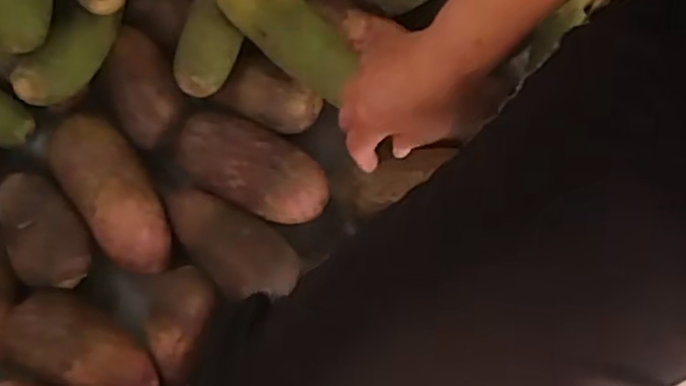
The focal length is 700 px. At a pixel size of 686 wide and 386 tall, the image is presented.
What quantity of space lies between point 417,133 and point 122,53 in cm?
32.9

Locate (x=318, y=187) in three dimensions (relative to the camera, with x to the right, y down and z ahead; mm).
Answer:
(-23, -5, 650)

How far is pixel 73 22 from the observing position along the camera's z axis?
2.018 feet

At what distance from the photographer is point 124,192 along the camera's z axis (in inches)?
25.28

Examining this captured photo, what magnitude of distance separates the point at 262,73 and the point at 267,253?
174 mm

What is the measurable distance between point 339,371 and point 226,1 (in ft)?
1.453

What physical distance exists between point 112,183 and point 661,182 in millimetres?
465

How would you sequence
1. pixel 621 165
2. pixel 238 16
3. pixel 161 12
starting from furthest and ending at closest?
1. pixel 161 12
2. pixel 238 16
3. pixel 621 165

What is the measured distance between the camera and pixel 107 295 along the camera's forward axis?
0.658 m

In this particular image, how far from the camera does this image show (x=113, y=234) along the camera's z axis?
635 millimetres

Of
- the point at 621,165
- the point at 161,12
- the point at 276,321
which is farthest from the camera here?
the point at 161,12

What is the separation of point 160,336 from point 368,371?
0.406 m

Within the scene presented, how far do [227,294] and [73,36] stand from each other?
267 millimetres

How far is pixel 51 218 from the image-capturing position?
2.081ft

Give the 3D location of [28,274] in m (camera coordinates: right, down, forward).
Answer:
(-0.283, 0.074, 0.623)

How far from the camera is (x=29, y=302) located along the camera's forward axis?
2.024 feet

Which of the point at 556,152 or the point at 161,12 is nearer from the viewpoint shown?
the point at 556,152

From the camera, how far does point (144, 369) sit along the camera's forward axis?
61.3 cm

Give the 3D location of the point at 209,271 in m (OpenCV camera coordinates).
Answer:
(-0.122, 0.072, 0.638)

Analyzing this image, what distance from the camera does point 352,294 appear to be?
28.2cm

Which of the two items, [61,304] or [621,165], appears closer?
[621,165]

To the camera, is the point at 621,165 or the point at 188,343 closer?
the point at 621,165

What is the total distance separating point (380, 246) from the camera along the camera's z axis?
11.73 inches
